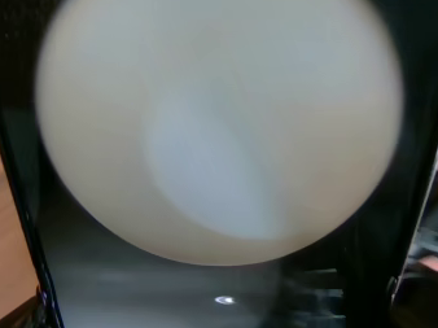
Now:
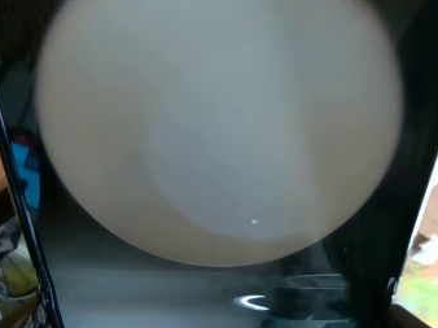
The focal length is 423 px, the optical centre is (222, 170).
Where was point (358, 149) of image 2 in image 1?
moved
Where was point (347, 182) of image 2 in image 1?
moved
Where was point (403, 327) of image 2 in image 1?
on the gripper
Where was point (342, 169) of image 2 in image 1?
moved
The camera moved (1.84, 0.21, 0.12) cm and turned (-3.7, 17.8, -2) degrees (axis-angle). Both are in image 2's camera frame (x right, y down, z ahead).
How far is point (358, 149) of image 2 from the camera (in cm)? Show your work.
In image 1: it moved, so can't triangulate
Depth by eye ≈ 6.9 cm
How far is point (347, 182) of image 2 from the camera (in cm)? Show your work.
In image 1: it moved, so can't triangulate
Depth by eye ≈ 7.2 cm
